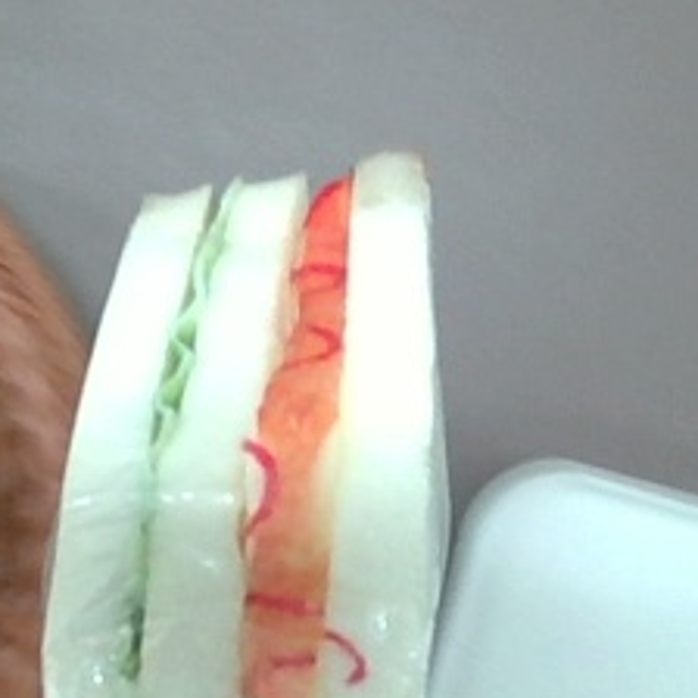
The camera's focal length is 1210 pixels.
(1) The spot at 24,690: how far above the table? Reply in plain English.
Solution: Its height is 38mm.
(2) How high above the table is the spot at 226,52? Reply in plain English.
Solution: It's 0mm up.
